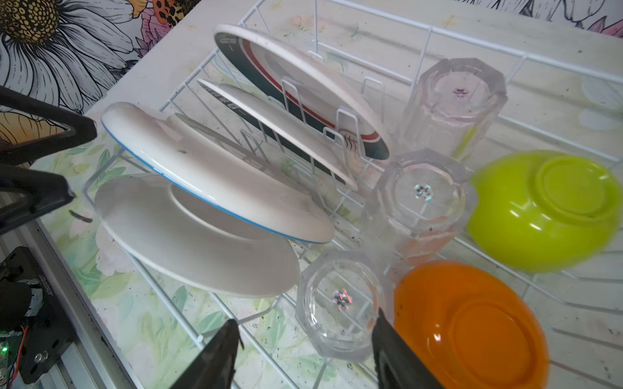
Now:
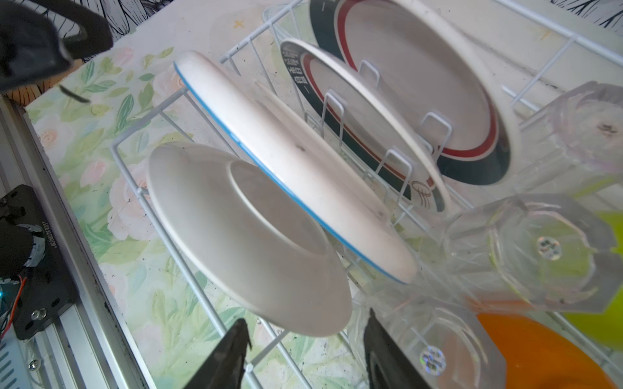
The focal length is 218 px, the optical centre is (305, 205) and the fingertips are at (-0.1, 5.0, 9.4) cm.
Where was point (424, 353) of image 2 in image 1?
[334, 295]
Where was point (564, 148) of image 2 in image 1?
[430, 113]
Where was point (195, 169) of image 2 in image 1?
[145, 194]
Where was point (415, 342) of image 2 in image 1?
[327, 290]
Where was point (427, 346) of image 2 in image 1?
[335, 290]
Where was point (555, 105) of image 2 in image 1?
[420, 84]
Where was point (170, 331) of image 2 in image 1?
[159, 346]
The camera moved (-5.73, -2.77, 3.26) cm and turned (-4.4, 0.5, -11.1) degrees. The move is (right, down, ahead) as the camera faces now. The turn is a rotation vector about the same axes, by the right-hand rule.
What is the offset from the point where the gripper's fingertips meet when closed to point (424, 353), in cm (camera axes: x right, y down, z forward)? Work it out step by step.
In image 1: (334, 295)
Lens distortion: small
With the camera's turn undone = (334, 295) rotated by (4.4, -0.5, 11.1) degrees = (316, 280)
Shift in x = 316 − 424 = -108 px
Pixels from centre = 316 − 305 = 11 px
Depth = (focal length × move right − pixels from centre × move ahead) / shift = (218 × (-5.73) − 11 × 3.26) / (-108) = (-1249.14 − 35.86) / (-108) = -1285 / (-108) = 11.9 cm
Right of the camera ≈ 6.5 cm
Down from the camera ≈ 7.5 cm
Offset = (right, down, depth) − fingertips = (6.5, 7.5, 11.9) − (-0.1, 5.0, 9.4) = (6.6, 2.5, 2.5) cm
If I closed now, would that point be between the fingertips? no
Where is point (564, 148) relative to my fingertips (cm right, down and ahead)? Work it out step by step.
In image 1: (430, 113)
Lens distortion: small
With the camera's turn undone = (430, 113) rotated by (4.4, -0.5, 11.1) degrees = (449, 120)
Shift in x = 449 − 564 = -115 px
Pixels from centre = 449 − 305 = 144 px
Depth = (focal length × move right − pixels from centre × move ahead) / shift = (218 × (-5.73) − 144 × 3.26) / (-115) = (-1249.14 − 469.44) / (-115) = -1718.58 / (-115) = 14.9 cm
Right of the camera = (x − centre x) × depth / focal length = (564 − 305) × 14.9 / 218 = 17.7 cm
Down from the camera = (y − centre y) × depth / focal length = (148 − 205) × 14.9 / 218 = -3.9 cm
Offset = (right, down, depth) − fingertips = (17.7, -3.9, 14.9) − (-0.1, 5.0, 9.4) = (17.8, -8.9, 5.5) cm
If I closed now, would that point be between the fingertips? no
